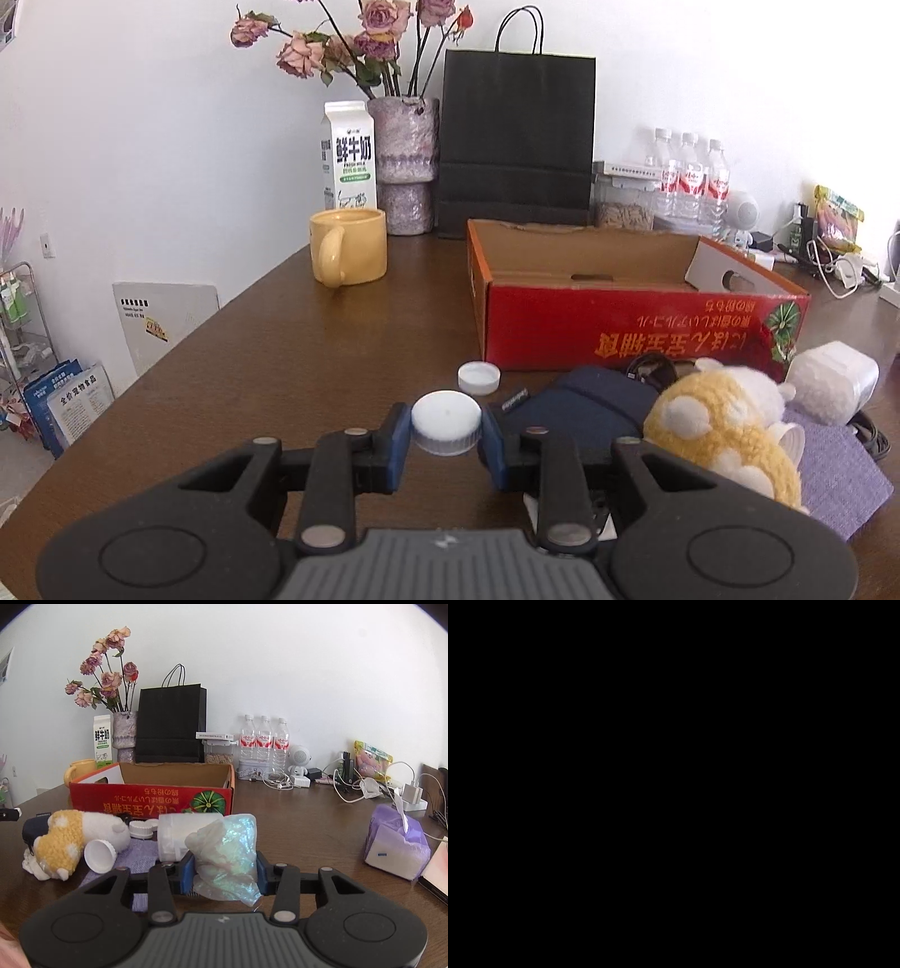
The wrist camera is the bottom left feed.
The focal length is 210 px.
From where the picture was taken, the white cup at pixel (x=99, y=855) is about 21 cm away.
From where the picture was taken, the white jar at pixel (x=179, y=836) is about 22 cm away.
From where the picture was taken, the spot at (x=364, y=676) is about 60 cm away.
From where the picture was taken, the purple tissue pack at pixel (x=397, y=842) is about 21 cm away.
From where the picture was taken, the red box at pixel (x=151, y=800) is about 33 cm away.
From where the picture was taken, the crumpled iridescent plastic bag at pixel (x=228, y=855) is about 12 cm away.
